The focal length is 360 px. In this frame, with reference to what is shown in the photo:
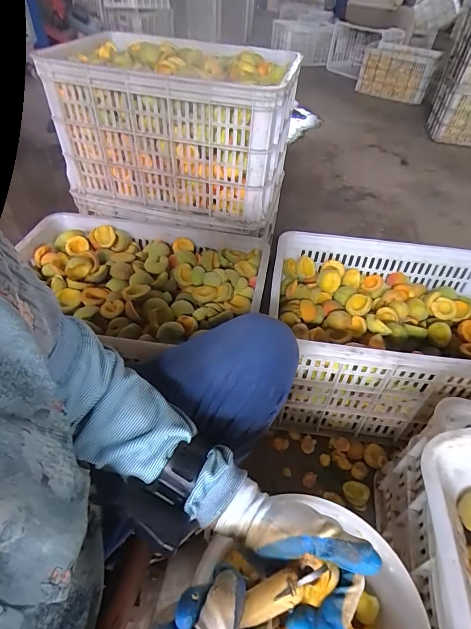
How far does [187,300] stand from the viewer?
0.703 metres

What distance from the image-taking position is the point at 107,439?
34.5 centimetres

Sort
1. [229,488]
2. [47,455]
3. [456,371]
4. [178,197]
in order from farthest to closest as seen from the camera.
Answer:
[178,197] → [456,371] → [229,488] → [47,455]

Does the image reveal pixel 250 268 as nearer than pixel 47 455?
No

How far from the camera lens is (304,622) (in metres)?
0.283

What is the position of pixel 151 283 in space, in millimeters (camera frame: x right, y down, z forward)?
(-172, -63, 732)

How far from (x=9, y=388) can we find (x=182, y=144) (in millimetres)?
641

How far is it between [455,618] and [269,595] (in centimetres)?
17.3

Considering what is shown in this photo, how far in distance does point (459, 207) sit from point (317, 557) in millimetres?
1791

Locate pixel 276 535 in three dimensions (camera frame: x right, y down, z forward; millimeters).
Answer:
(36, 193, 313)

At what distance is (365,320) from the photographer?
753 millimetres

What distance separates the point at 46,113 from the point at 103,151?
133.5cm

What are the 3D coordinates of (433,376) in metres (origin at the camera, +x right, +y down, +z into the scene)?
(0.350, 0.110, 0.634)

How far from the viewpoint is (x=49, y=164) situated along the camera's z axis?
182.5 centimetres

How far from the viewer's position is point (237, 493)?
34.4cm

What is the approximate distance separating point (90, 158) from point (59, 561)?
0.795 metres

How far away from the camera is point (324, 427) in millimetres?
792

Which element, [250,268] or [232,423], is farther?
[250,268]

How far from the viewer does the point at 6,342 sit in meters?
0.232

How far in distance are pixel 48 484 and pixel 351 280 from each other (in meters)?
0.780

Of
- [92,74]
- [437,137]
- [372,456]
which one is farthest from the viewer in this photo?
[437,137]

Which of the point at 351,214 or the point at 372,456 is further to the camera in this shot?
the point at 351,214

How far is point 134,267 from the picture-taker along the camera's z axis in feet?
2.460
